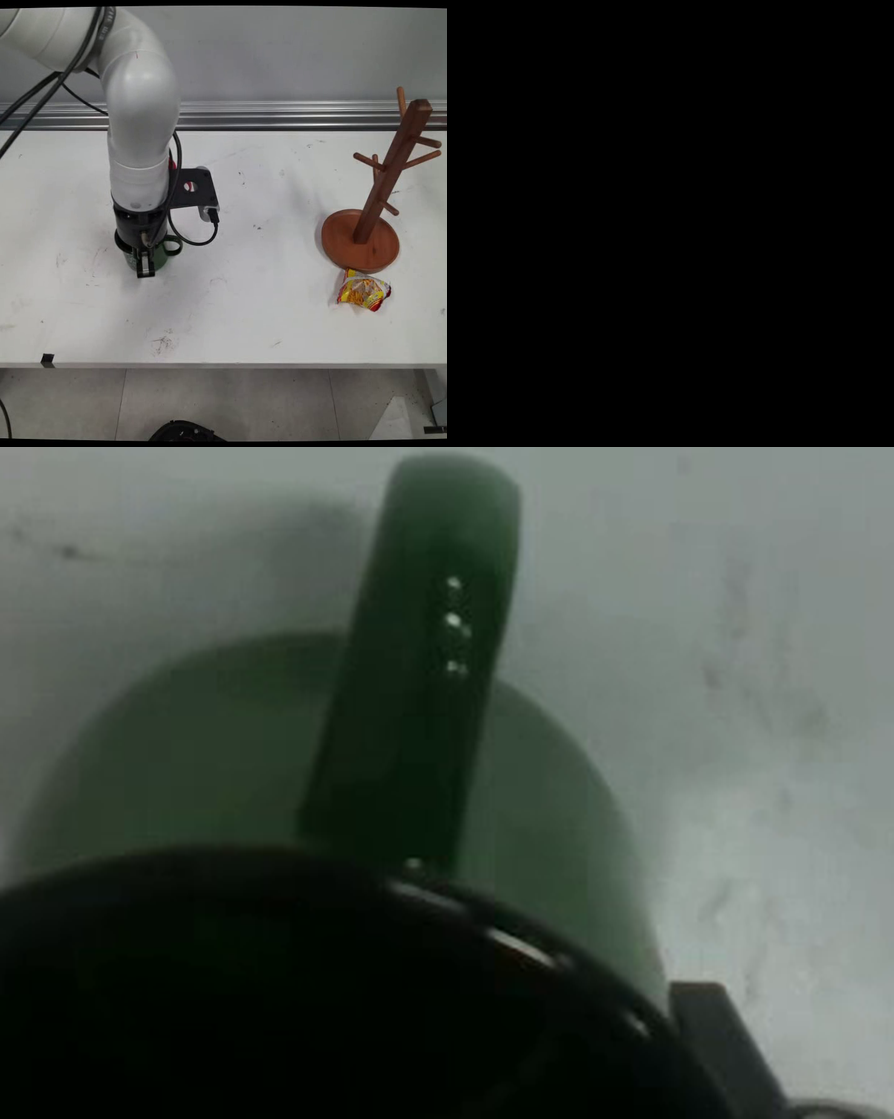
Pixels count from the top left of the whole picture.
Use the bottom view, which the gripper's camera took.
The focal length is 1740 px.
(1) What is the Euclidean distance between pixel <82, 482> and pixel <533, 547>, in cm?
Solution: around 5.8 centimeters
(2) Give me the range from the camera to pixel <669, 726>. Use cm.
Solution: around 23.0 centimeters
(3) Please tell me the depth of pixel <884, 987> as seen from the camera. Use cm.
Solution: around 24.5 centimeters
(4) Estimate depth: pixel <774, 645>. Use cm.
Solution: around 22.5 centimeters
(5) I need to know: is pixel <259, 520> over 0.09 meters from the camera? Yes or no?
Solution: yes
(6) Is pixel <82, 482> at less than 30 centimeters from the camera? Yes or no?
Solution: yes
